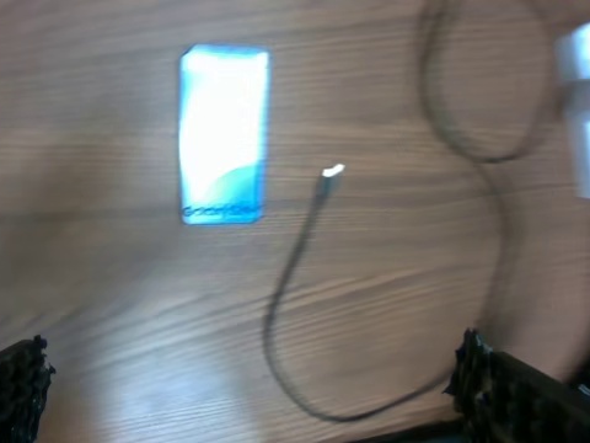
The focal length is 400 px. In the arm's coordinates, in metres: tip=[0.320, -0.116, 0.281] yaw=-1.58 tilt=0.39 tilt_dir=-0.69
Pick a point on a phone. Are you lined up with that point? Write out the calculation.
Phone: pixel (225, 71)
Spot straight below the gripper: (158, 212)
Error right in the picture ≈ 0.062 m
Error up in the picture ≈ 0.127 m
Picture right, in the arm's axes = (cos(yaw), sin(yaw)) = (cos(-1.58), sin(-1.58)) = (-0.009, -1.000)
Picture up, in the arm's axes = (-sin(yaw), cos(yaw)) = (1.000, -0.009)
Move = error right · picture right + error up · picture up = 0.062 · (-0.009, -1.000) + 0.127 · (1.000, -0.009) = (0.126, -0.063) m
New position = tip + move = (0.320, -0.116) + (0.126, -0.063) = (0.446, -0.179) m
Length of the move = √(0.126² + (-0.063)²) = 0.141 m
Lined up (within 0.02 m)? 0.141 ≥ 0.02, so no
